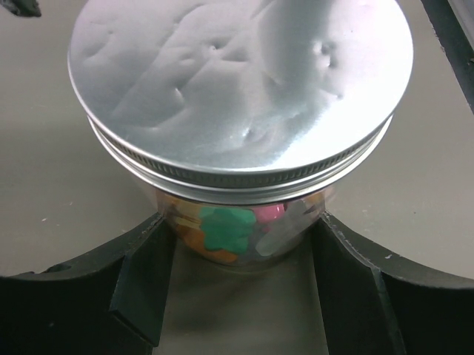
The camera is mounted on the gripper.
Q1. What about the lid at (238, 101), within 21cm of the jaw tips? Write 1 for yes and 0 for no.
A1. 1

